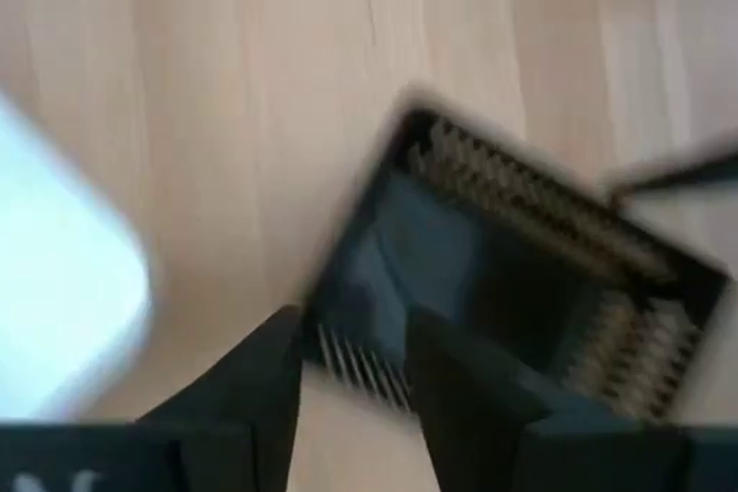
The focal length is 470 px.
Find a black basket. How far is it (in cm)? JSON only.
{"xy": [476, 240], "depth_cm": 23.7}
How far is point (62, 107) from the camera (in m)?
0.22
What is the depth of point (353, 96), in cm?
23.4
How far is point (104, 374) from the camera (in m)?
0.21
